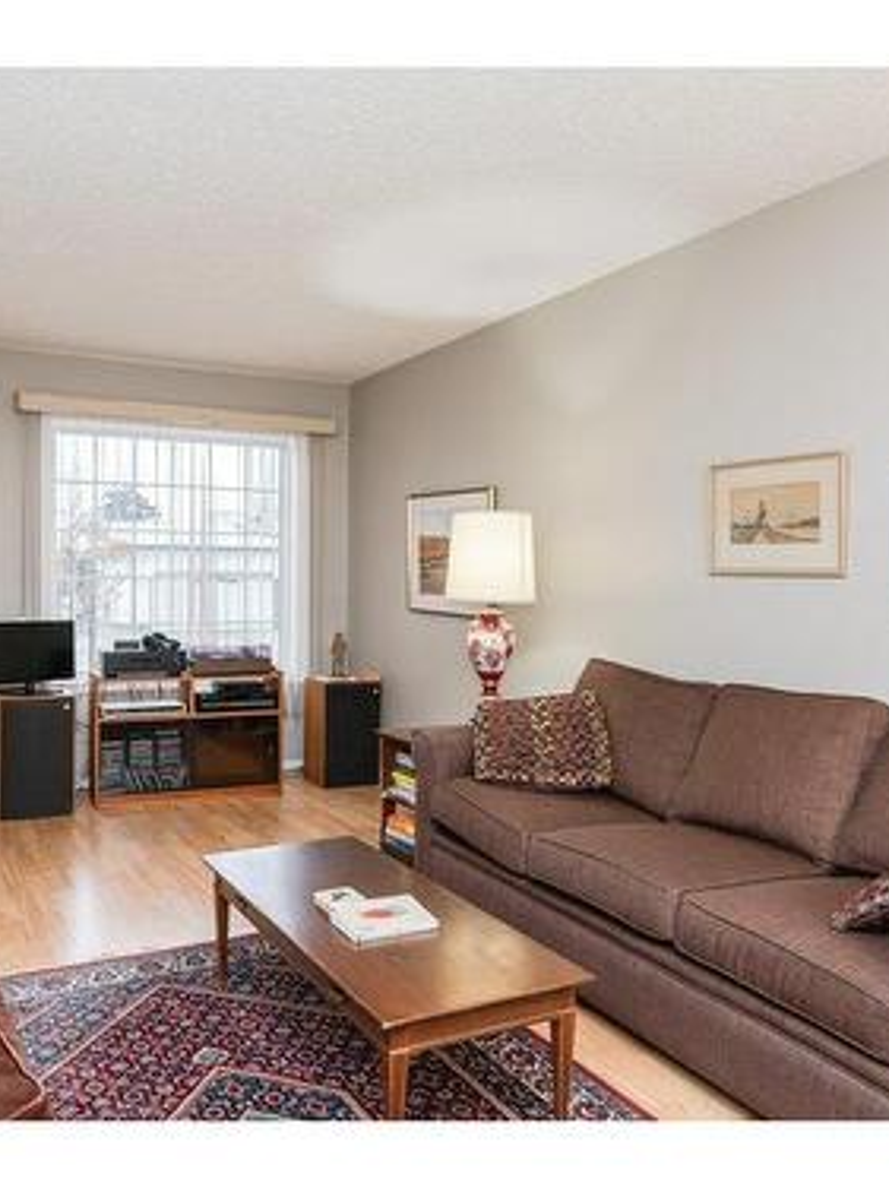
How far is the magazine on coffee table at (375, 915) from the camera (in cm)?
216.0
